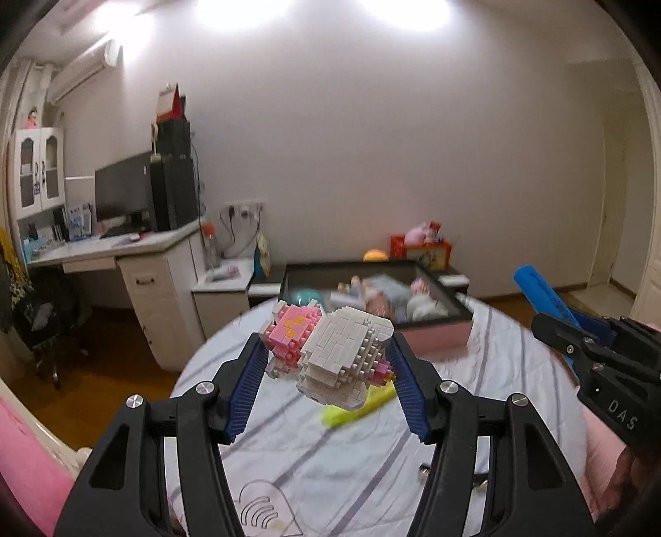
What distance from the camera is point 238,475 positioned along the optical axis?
0.17m

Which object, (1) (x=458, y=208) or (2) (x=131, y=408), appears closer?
(2) (x=131, y=408)

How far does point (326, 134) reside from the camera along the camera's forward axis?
49.96 inches

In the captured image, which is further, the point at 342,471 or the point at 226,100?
the point at 226,100

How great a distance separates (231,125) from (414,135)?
1064mm

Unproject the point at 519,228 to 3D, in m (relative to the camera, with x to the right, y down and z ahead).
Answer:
(1.524, -0.343, 1.536)

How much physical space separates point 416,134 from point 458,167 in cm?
35.4

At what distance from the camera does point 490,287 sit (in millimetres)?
1707

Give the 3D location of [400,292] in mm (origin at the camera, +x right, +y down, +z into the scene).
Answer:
(133, 35, 429)

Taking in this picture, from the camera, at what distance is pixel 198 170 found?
1.29 meters

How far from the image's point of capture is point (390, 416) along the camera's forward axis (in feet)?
0.77

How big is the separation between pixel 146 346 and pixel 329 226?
1428mm

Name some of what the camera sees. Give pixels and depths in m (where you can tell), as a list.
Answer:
- yellow highlighter [360, 407]
- striped bed sheet [331, 455]: 0.193 m

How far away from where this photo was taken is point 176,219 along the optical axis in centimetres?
108.8

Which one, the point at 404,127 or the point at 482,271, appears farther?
the point at 482,271

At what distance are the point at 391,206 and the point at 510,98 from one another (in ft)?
4.45

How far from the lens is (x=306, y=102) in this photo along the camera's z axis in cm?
119.1

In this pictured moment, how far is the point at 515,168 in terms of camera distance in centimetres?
136.5
